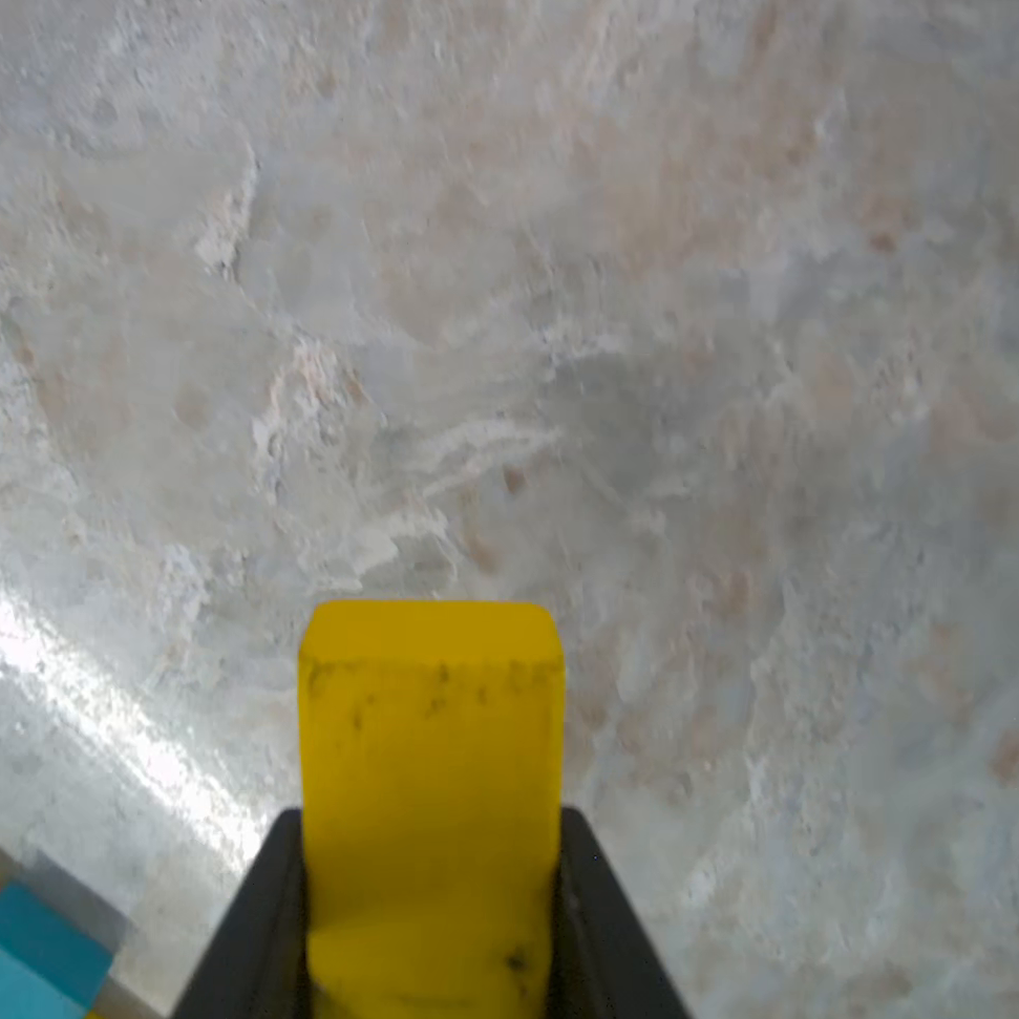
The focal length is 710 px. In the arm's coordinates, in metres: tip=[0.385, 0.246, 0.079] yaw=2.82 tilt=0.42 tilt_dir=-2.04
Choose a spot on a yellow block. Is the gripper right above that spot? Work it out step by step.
Yellow block: pixel (432, 708)
Spot straight below the gripper: (443, 849)
Gap right in the picture ≈ -0.002 m
Gap up in the picture ≈ 0.024 m
Picture right, in the arm's axes = (cos(yaw), sin(yaw)) = (cos(2.82), sin(2.82)) = (-0.949, 0.316)
Picture up, in the arm's axes = (-sin(yaw), cos(yaw)) = (-0.316, -0.949)
Move = gap right × picture right + gap up × picture up = -0.002 × (-0.949, 0.316) + 0.024 × (-0.316, -0.949) = (-0.006, -0.023) m
Goal = tip + move = (0.385, 0.246) + (-0.006, -0.023) = (0.379, 0.223) m
Length of the move = √((-0.006)² + (-0.023)²) = 0.024 m
Lined up (within 0.02 m)? 0.024 ≥ 0.02, so no
